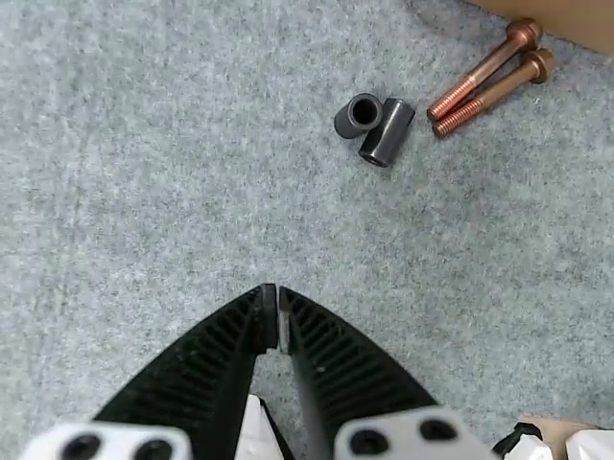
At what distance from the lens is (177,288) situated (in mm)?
230

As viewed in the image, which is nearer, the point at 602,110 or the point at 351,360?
the point at 351,360

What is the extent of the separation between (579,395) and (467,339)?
0.083 meters

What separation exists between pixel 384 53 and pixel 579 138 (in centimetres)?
12.6

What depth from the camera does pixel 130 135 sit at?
0.722 feet

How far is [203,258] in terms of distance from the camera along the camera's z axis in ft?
0.754

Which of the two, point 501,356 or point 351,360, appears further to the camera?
point 501,356

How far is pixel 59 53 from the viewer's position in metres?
0.215

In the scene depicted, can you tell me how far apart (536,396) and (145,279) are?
9.31 inches

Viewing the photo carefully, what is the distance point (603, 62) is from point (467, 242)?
13.2 centimetres

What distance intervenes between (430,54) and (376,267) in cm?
12.0

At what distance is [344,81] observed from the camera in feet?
0.754

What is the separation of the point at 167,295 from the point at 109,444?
0.163m

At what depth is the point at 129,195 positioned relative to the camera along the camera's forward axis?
8.76 inches

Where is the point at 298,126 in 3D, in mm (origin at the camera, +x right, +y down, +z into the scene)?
(2, -51, 228)

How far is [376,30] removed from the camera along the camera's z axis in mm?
231

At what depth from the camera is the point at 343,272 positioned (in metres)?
0.241

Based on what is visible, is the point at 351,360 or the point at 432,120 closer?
the point at 351,360

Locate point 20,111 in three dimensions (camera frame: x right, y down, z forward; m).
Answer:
(-0.134, -0.055, 0.214)

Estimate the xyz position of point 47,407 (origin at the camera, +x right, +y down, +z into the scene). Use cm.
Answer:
(-12.8, 9.5, 22.7)

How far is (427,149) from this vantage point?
242 mm
